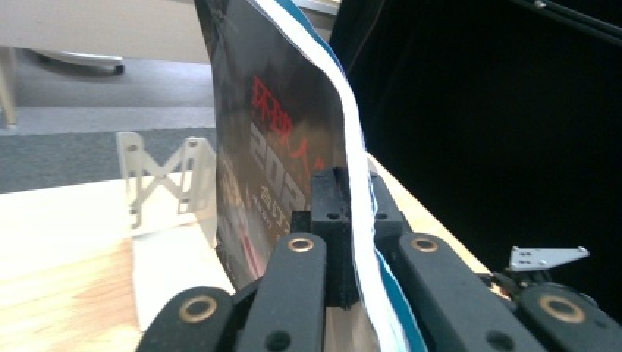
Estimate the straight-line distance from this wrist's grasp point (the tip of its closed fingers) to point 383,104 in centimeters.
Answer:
170.4

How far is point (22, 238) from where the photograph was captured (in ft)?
1.25

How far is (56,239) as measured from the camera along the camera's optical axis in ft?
1.29

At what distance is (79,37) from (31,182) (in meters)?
0.58

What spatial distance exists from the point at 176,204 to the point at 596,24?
1.20 metres

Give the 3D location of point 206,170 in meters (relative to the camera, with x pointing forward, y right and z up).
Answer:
(0.407, -0.135, 0.007)

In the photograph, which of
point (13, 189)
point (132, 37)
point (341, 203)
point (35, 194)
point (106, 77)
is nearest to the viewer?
point (341, 203)

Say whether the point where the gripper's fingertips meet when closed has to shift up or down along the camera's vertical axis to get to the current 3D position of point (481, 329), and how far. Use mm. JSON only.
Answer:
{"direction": "down", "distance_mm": 17}

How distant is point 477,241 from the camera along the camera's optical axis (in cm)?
125.5

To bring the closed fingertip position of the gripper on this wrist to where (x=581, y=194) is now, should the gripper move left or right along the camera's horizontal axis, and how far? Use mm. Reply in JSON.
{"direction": "right", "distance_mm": 811}

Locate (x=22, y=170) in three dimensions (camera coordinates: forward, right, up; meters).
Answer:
(1.170, -1.071, 0.019)

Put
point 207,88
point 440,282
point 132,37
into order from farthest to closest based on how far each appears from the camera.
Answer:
point 207,88 > point 132,37 > point 440,282

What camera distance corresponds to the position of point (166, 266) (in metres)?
0.41

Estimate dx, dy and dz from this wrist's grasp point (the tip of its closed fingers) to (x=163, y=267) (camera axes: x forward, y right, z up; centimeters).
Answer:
(29.8, -20.2, -11.2)

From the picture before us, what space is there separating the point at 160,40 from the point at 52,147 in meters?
0.63

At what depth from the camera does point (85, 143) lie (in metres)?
1.37

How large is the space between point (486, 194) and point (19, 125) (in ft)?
6.29

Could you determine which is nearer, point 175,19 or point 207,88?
point 175,19

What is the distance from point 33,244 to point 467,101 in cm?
137.3

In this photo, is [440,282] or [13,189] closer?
[440,282]

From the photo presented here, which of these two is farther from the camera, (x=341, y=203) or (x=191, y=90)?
(x=191, y=90)

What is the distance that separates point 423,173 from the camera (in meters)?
1.49

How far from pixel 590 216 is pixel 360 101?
1.12m

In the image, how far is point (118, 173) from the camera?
131.3 centimetres

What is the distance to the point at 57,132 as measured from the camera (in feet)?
4.48

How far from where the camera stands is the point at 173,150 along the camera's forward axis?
152.9cm

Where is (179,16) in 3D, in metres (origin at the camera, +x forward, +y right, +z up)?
(1.362, -0.568, 0.687)
